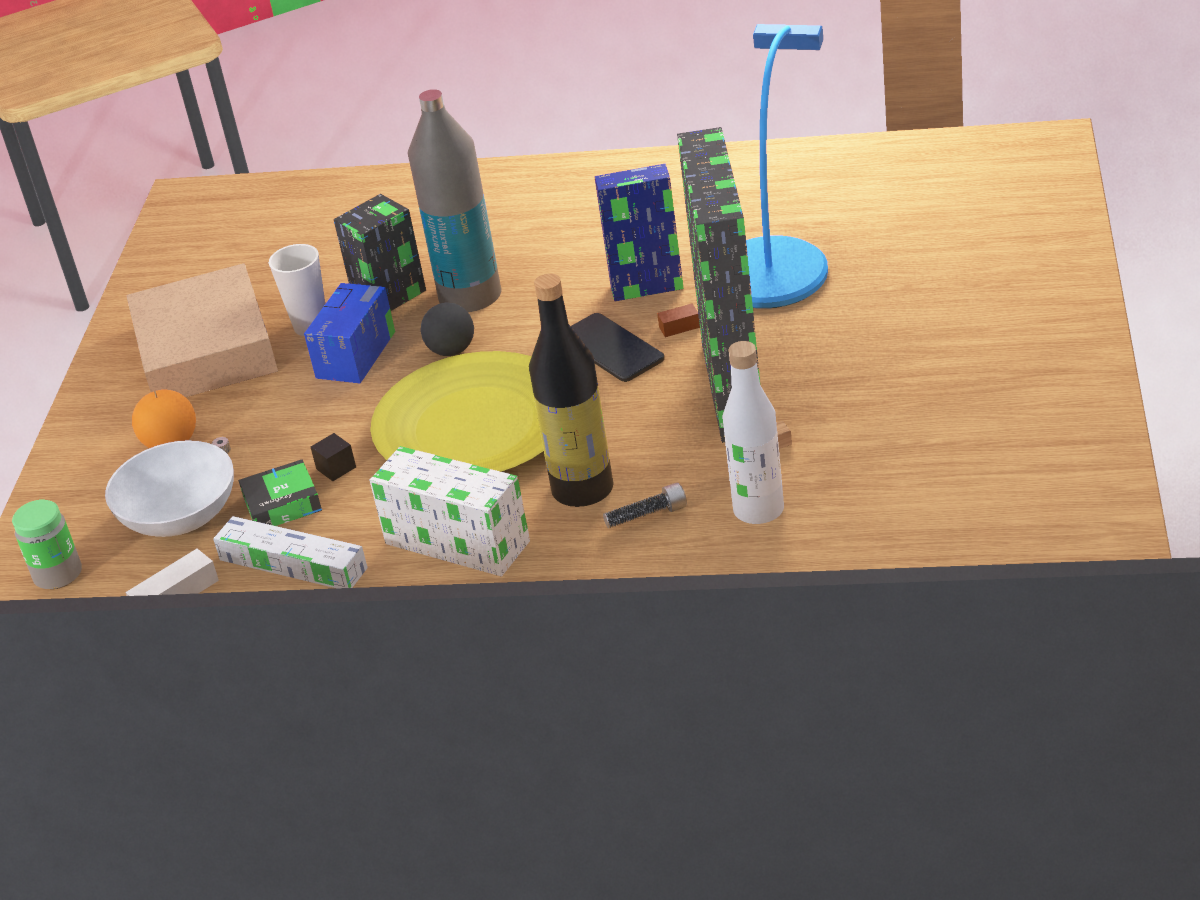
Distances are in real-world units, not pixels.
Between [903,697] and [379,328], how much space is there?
1.037 meters

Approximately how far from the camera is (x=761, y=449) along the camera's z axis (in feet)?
7.920

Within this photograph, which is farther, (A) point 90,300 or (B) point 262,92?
(B) point 262,92

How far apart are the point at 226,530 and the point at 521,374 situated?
0.446 metres

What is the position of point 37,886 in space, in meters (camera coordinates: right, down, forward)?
(-0.628, 0.488, 2.381)

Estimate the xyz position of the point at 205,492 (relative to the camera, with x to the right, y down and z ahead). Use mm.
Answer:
(-490, 53, 2650)

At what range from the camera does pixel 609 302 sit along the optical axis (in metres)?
2.871

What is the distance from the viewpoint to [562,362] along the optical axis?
7.953 ft

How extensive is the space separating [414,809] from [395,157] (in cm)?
253.9

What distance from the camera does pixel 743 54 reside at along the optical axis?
4.724m

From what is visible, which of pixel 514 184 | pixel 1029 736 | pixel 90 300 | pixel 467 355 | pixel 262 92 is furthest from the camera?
pixel 262 92

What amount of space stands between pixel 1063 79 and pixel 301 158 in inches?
64.17

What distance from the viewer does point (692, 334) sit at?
2.790 metres

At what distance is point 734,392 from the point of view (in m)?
2.388

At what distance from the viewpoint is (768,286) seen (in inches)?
111.10

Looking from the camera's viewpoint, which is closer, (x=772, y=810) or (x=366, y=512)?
(x=772, y=810)

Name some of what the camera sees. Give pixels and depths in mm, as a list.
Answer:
- box (280,494): 2592 mm
- jar (46,544): 2500 mm

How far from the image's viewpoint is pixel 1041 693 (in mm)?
2060
